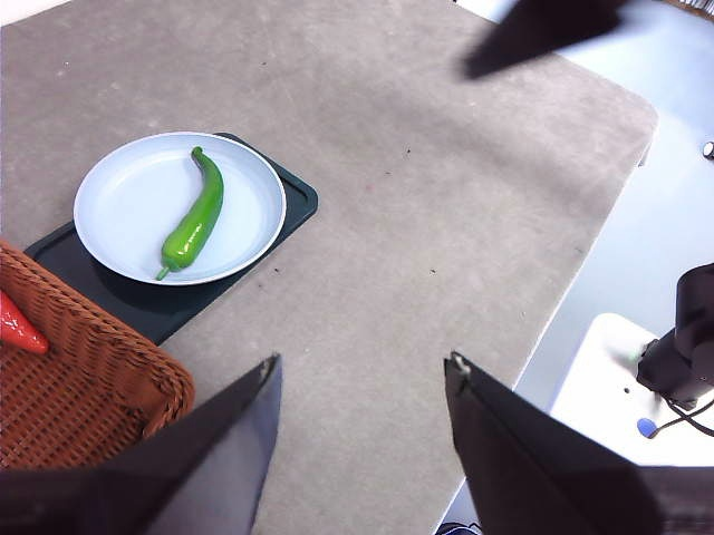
How far off is the tray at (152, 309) from whoever took this picture? Use a full sentence.
=> The scene depth at the tray is 46 cm.
How much up or down, in end-effector terms, separates the jaws' aim from the wicker basket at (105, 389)? Use a full sentence.
=> Seen from the wrist camera, the wicker basket sits off the gripper axis vertically, at 17 cm down.
How far do the fingertips need to slide left or right to match up with the tray? Use a full sentence.
=> To be in line with the tray, the fingertips should slide 19 cm to the left.
Tell me which way, left or right, the TCP should go for the pepper at (184, 242). Use a full sentence.
=> The side of the gripper that the pepper at (184, 242) is on is the left.
left or right for the wicker basket
Use a full sentence.
=> Measured against the claw, the wicker basket lies left.
